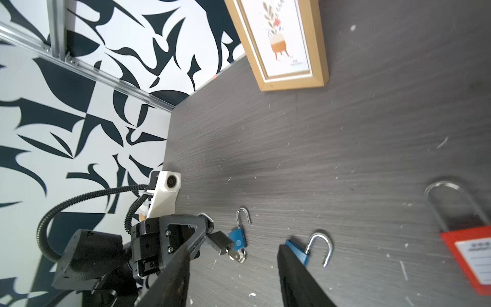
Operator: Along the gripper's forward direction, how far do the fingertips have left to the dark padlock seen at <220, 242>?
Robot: 8.8 cm
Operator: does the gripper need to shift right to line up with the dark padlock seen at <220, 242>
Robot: nope
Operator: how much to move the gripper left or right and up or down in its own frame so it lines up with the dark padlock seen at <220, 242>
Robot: left 1.6 cm, down 10.5 cm
